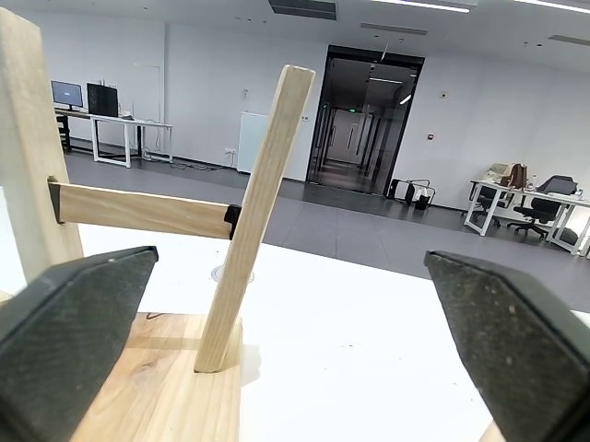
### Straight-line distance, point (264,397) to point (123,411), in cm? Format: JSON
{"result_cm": 9.3}

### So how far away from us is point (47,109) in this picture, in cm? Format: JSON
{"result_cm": 17.7}

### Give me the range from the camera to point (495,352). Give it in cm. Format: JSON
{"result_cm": 6.4}

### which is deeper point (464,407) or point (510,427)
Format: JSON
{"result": "point (464,407)"}

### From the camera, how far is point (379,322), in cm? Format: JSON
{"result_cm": 33.2}

